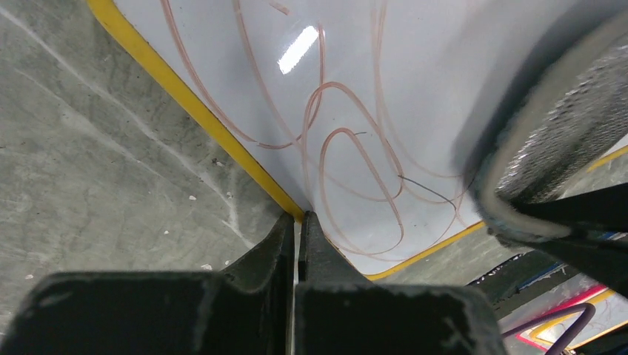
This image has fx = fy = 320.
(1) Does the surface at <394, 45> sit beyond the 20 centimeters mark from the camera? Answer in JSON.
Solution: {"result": false}
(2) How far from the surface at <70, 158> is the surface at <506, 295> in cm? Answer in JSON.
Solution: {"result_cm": 35.6}
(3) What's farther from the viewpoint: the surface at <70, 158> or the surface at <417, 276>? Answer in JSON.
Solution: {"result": "surface at <417, 276>"}
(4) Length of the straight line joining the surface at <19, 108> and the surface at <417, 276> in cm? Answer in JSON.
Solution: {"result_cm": 23.6}
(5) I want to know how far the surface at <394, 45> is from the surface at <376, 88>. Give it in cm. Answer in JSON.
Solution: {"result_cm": 1.5}
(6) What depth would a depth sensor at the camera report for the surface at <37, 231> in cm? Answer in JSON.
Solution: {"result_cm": 12.0}
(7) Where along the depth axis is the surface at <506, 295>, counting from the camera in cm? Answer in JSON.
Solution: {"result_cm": 30.6}
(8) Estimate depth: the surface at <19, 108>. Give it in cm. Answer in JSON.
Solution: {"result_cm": 9.1}
